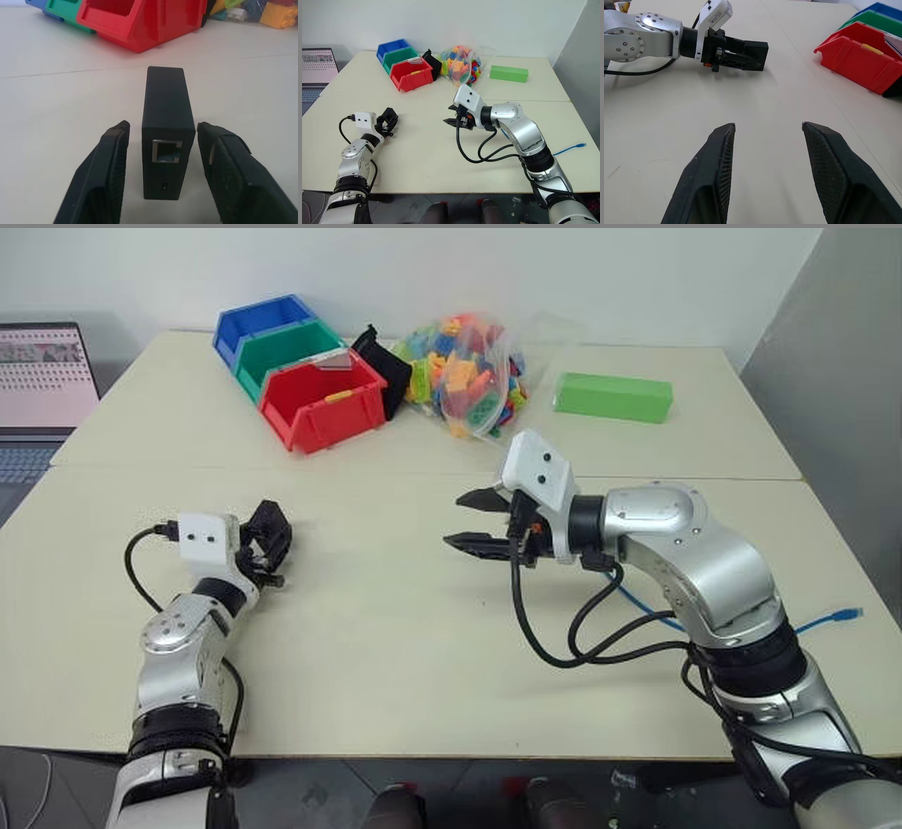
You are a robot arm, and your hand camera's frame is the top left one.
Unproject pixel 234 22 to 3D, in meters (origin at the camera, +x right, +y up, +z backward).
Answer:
(0.182, 0.192, -0.388)

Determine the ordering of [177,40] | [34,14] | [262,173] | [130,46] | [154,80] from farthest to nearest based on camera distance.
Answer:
[34,14] > [177,40] > [130,46] > [154,80] > [262,173]

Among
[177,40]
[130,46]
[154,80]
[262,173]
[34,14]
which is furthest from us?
[34,14]

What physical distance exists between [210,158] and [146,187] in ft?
0.13

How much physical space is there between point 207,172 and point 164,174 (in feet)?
0.07

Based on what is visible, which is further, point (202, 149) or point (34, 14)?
point (34, 14)

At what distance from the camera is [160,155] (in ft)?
0.28

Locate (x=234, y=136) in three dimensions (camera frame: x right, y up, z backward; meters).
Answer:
(0.036, -0.010, -0.077)

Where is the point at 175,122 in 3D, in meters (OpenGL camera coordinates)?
(0.011, -0.004, -0.080)

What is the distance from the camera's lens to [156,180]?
9.7cm

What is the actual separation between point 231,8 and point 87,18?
26.5cm

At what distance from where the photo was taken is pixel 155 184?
100 mm

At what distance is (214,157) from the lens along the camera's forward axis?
0.08 meters

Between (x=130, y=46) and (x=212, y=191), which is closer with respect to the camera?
(x=212, y=191)

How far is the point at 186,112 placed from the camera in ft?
0.28

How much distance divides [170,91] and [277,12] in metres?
0.36

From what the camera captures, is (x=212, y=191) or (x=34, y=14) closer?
(x=212, y=191)

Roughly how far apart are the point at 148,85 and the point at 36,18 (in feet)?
1.51

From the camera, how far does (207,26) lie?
378mm

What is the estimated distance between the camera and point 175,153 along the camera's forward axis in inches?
3.35

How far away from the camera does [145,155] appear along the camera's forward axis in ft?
0.29

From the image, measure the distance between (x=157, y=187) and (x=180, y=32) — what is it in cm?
27.2

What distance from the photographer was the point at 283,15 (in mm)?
321
